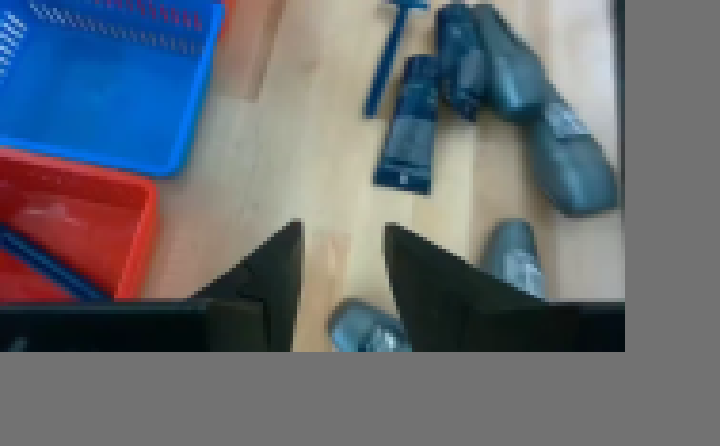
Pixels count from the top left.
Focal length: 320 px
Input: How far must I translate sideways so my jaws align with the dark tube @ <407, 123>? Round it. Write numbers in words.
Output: right six centimetres
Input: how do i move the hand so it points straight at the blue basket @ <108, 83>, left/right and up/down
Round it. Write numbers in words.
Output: left sixteen centimetres, then up four centimetres
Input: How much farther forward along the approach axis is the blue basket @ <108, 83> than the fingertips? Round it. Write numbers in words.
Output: fourteen centimetres
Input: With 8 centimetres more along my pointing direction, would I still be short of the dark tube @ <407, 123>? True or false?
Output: true
